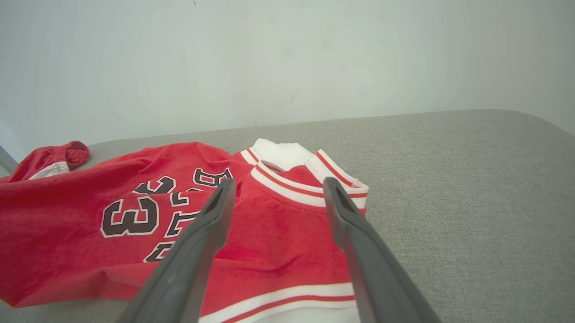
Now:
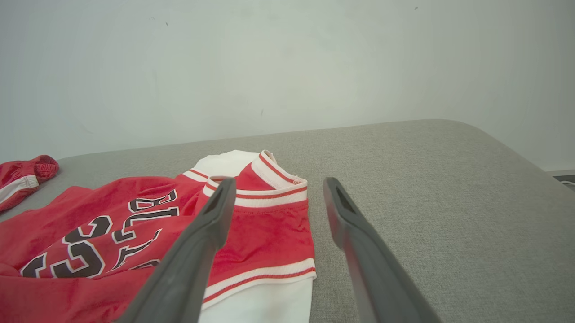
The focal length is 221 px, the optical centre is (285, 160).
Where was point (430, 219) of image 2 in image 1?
[508, 235]
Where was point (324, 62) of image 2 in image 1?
[364, 41]
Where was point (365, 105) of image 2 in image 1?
[409, 91]
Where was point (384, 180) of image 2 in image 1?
[445, 182]
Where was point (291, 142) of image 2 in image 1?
[327, 133]
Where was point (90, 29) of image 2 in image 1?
[117, 11]
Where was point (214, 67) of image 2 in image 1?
[243, 49]
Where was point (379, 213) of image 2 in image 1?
[443, 224]
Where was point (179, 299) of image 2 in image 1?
on the gripper
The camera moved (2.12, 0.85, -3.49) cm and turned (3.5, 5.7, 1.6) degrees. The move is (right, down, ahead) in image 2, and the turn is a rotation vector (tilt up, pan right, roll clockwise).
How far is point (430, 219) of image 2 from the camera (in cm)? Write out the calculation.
Match in image 1: (508, 235)
Lens distortion: too large to triangulate
Depth ~ 22.3 cm
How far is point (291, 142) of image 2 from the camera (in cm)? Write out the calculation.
Match in image 1: (327, 133)
Lens distortion: small
With the camera's turn undone = (327, 133) rotated by (-3.5, -5.7, -1.6) degrees = (304, 146)
Parallax in x = 304 - 291 = 13 px
Pixels from centre = 304 - 285 = 19 px
Depth = (focal length * move right - pixels from centre * move ahead) / parallax = (221 * 2.12 - 19 * (-3.49)) / 13 = (468.52 - (-66.31)) / 13 = 534.83 / 13 = 41.1 cm
